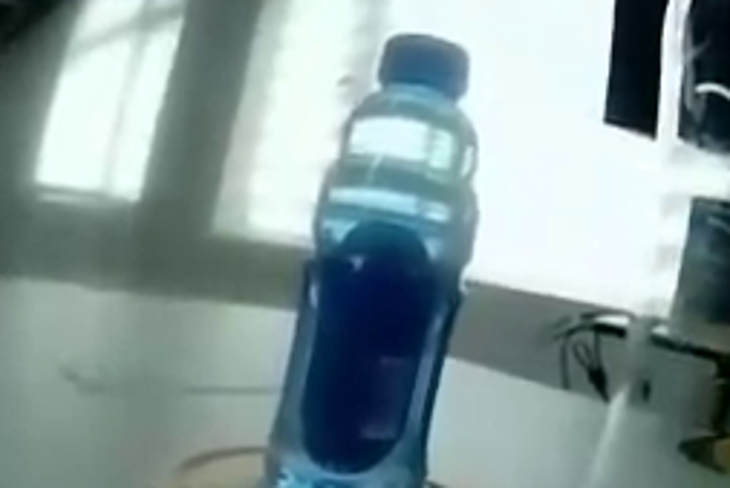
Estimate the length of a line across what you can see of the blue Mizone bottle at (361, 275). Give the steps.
Real size: about 6.3 cm
Edges: (306, 264), (459, 296)
Size in the image = sqrt((459 - 306)^2 + (296 - 264)^2) = 156 px
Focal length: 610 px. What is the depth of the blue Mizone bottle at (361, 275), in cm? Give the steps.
Depth = focal length * real size / size in the image = 610 * 6.3 / 156 = 24.6 cm
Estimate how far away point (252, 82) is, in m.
2.38
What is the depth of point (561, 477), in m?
0.44
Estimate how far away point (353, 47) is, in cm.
200.7
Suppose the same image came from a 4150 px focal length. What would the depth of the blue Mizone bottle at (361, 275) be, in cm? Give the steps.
Depth = focal length * real size / size in the image = 4150 * 6.3 / 156 = 167.6 cm
